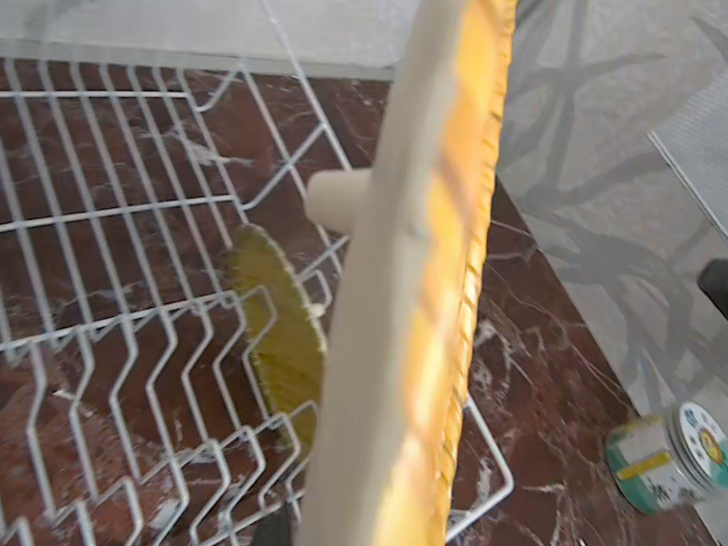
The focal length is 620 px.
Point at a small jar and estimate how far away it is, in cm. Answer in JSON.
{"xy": [667, 454], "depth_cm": 59.3}
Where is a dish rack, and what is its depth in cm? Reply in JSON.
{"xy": [69, 111], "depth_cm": 53.1}
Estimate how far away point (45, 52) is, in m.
0.56
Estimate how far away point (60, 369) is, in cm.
41.0
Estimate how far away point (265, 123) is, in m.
0.65
